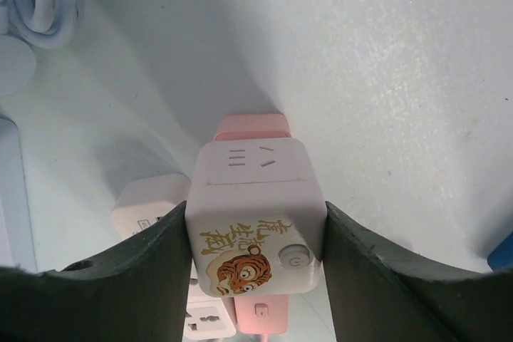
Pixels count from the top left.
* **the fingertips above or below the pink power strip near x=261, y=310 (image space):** Above.
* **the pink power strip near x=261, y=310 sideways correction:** 3 millimetres right.
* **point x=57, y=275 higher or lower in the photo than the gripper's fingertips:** Lower.
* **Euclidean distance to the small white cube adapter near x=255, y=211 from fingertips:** 33 millimetres.
